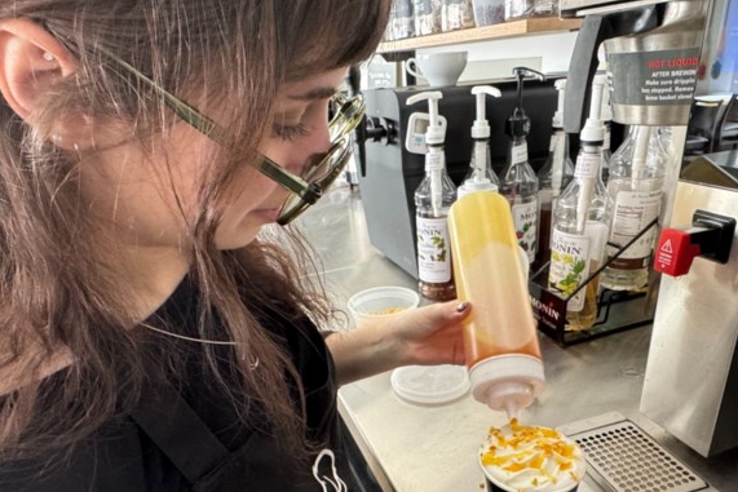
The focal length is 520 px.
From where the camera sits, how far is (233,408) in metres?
0.52

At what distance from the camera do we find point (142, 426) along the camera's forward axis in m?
0.45

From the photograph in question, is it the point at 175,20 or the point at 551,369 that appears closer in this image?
the point at 175,20

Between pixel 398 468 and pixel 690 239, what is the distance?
1.61 feet

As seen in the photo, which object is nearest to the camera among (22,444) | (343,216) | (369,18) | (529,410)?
(22,444)

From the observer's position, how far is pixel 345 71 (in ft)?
1.79

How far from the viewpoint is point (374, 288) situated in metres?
1.29

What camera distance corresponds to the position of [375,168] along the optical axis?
1.38m

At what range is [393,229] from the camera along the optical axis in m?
1.39

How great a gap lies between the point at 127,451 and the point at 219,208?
0.76 ft

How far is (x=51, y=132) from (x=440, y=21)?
4.45 feet

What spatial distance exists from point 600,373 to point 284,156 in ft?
2.30

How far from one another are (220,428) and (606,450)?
1.74 feet

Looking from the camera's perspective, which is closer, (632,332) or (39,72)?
(39,72)

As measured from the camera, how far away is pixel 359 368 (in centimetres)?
85

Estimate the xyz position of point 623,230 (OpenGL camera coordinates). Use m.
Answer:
(0.49, 0.03, -0.99)

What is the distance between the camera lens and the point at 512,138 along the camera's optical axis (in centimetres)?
110

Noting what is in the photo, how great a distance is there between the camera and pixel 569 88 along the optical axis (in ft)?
2.53

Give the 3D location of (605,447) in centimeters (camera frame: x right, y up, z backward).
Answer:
(34, -29, -70)

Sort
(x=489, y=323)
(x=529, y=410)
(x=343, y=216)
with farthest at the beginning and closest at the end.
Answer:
(x=343, y=216) > (x=529, y=410) > (x=489, y=323)

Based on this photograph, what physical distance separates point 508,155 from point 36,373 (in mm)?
1065

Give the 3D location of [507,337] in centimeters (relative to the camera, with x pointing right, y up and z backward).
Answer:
(17, -11, -62)

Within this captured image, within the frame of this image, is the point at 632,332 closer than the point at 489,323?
No
